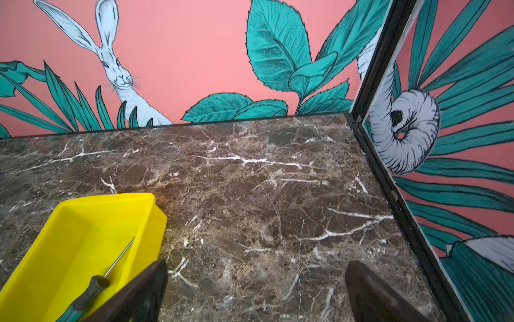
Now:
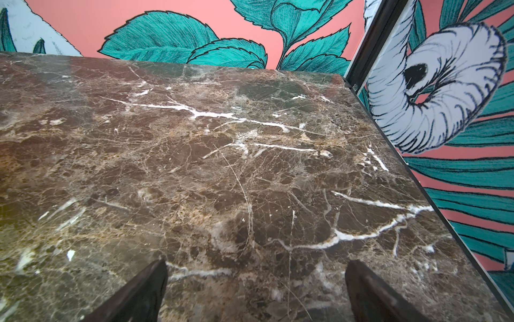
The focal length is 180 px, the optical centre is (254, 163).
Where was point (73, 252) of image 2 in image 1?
[202, 239]
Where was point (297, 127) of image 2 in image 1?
[308, 165]
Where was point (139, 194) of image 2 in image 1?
[223, 212]
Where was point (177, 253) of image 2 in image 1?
[246, 241]
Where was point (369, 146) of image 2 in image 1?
[357, 175]
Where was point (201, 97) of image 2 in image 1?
[246, 148]
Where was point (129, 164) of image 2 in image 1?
[216, 196]
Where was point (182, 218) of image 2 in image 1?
[246, 224]
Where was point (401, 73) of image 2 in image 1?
[388, 114]
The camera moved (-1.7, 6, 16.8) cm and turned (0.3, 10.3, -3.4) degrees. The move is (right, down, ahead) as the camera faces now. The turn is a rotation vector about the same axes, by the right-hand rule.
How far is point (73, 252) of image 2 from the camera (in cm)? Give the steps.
In image 1: (202, 239)
Lens distortion: small, but non-square pixels can throw off triangulation
Depth ~ 14.4 cm
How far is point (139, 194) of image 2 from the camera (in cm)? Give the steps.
In image 1: (223, 212)
Lens distortion: small
Corrected for the turn = (223, 212) rotated by (-0.3, -10.3, 3.4) degrees = (185, 213)
Disparity in x = 185 - 139 = 46 px
Pixels from centre = 185 - 254 = -69 px
Depth = (focal length * move right - pixels from centre * move ahead) / disparity = (180 * (-1.7) - (-69) * 16.8) / 46 = (-306 - (-1159.2)) / 46 = 853.2 / 46 = 18.5 cm
